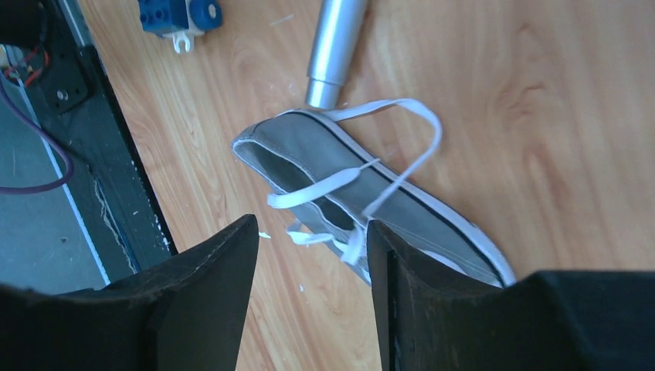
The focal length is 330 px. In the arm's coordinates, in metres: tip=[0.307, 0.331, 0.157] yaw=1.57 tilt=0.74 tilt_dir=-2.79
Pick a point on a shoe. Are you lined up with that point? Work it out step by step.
Shoe: pixel (333, 183)
Where the gripper would land, going straight down: (356, 185)
Offset right in the image ≈ -0.015 m
Offset up in the image ≈ 0.002 m
Image right, in the arm's axes = (cos(yaw), sin(yaw)) = (cos(1.57), sin(1.57)) = (0.001, 1.000)
Image up, in the arm's axes = (-sin(yaw), cos(yaw)) = (-1.000, 0.001)
Move = offset right × image right + offset up × image up = -0.015 × (0.001, 1.000) + 0.002 × (-1.000, 0.001) = (-0.002, -0.015) m
Goal = tip + move = (0.307, 0.331) + (-0.002, -0.015) = (0.305, 0.316) m
Length of the move = √((-0.002)² + (-0.015)²) = 0.015 m
Lined up (within 0.02 m)? 0.015 < 0.02, so yes
